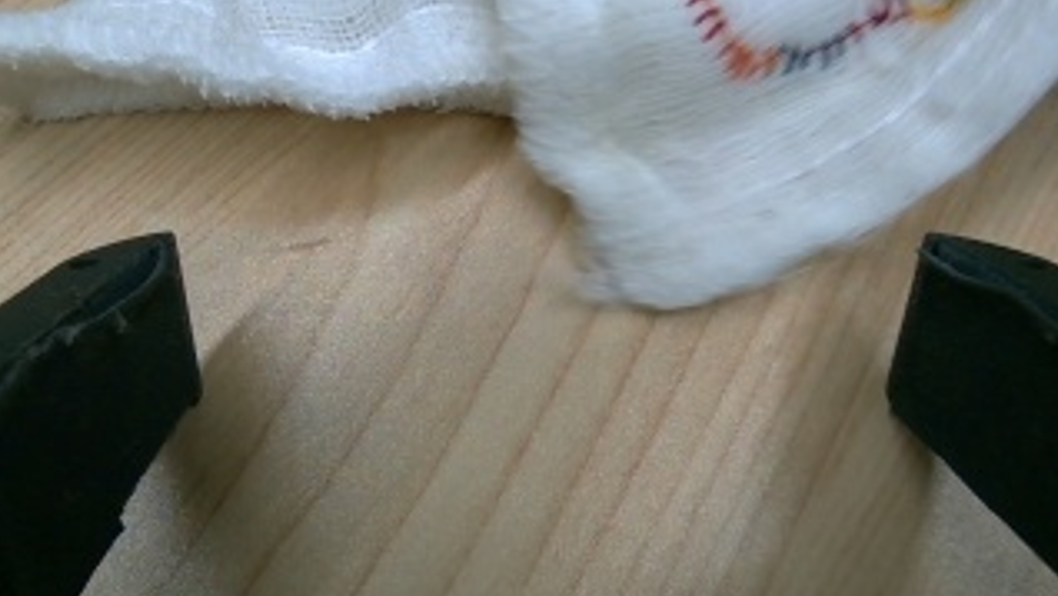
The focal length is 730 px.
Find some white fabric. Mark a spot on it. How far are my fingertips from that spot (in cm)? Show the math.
Where the fingertips would meet: pixel (557, 296), depth ≈ 11.2 cm
White fabric: pixel (723, 174), depth ≈ 9.9 cm
Ahead = object depth - fingertip depth = 9.9 - 11.2 = -1.3 cm
Right of the fingertips ≈ 2.2 cm
Down from the fingertips ≈ -1.7 cm
Total distance = √(ahead² + right² + down²) = √((-1.3)² + 2.2² + (-1.7)²) = 3.1 cm
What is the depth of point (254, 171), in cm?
10.8
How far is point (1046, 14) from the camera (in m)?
0.093
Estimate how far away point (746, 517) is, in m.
0.090
